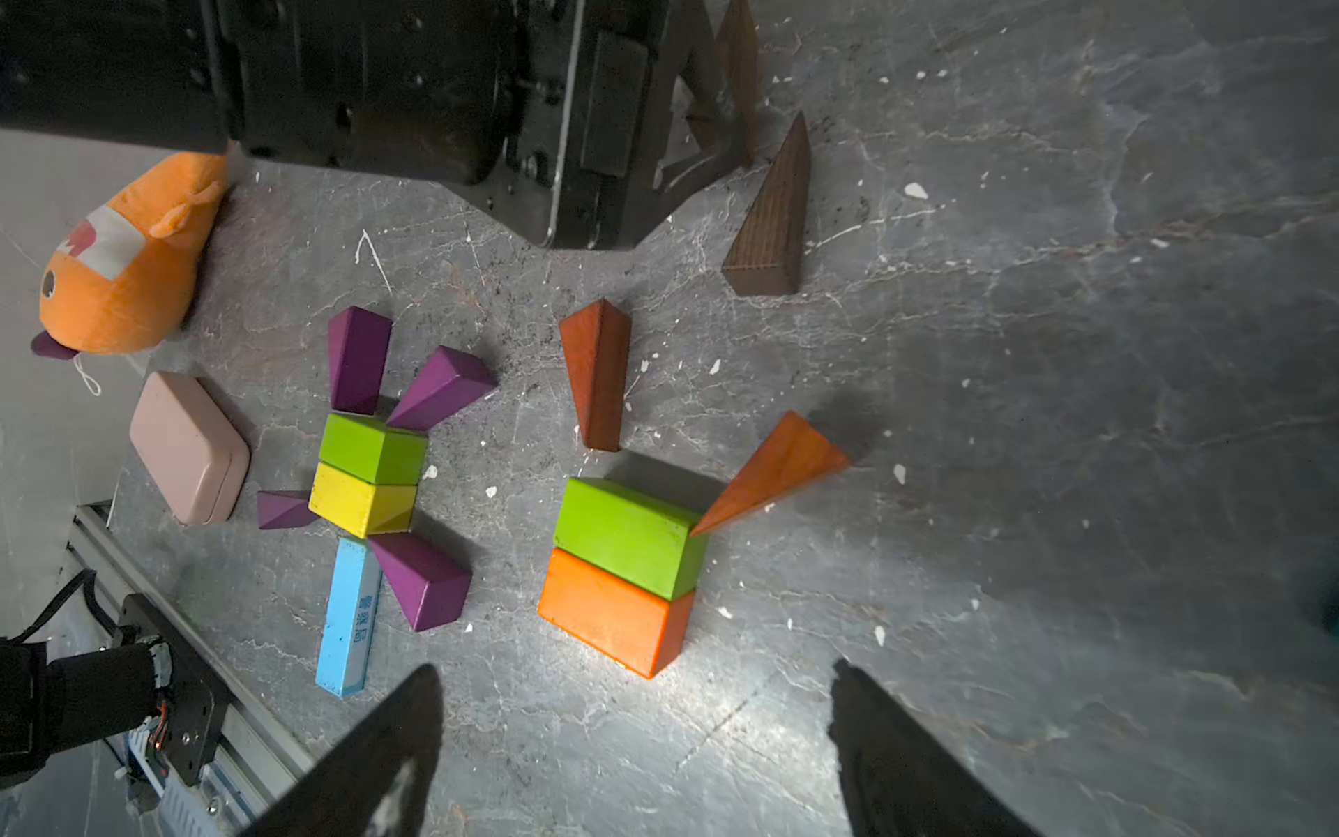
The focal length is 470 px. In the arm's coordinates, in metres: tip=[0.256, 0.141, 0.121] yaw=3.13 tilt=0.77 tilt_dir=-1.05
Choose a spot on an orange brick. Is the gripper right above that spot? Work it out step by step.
Orange brick: at (634, 626)
Where the gripper would land: (767, 598)
Offset right in the image ≈ -0.047 m
Offset up in the image ≈ -0.010 m
Image right, in the arm's axes = (cos(yaw), sin(yaw)) = (cos(3.13), sin(3.13)) = (-1.000, 0.012)
Image up, in the arm's axes = (-sin(yaw), cos(yaw)) = (-0.012, -1.000)
Move = offset right * image right + offset up * image up = -0.047 * (-1.000, 0.012) + (-0.010) * (-0.012, -1.000) = (0.047, 0.009) m
New position = tip + move = (0.256, 0.141) + (0.047, 0.009) = (0.303, 0.150) m
Length of the move = sqrt(0.047^2 + 0.009^2) = 0.048 m
Lined up (within 0.02 m)? 0.048 >= 0.02, so no
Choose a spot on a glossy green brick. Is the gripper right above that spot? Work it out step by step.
Glossy green brick: at (621, 530)
Where the gripper would land: (767, 598)
Offset right in the image ≈ -0.053 m
Offset up in the image ≈ 0.025 m
Image right, in the arm's axes = (cos(yaw), sin(yaw)) = (cos(3.13), sin(3.13)) = (-1.000, 0.012)
Image up, in the arm's axes = (-sin(yaw), cos(yaw)) = (-0.012, -1.000)
Move = offset right * image right + offset up * image up = -0.053 * (-1.000, 0.012) + 0.025 * (-0.012, -1.000) = (0.053, -0.026) m
New position = tip + move = (0.256, 0.141) + (0.053, -0.026) = (0.309, 0.115) m
Length of the move = sqrt(0.053^2 + (-0.026)^2) = 0.059 m
Lined up (within 0.02 m)? 0.059 >= 0.02, so no
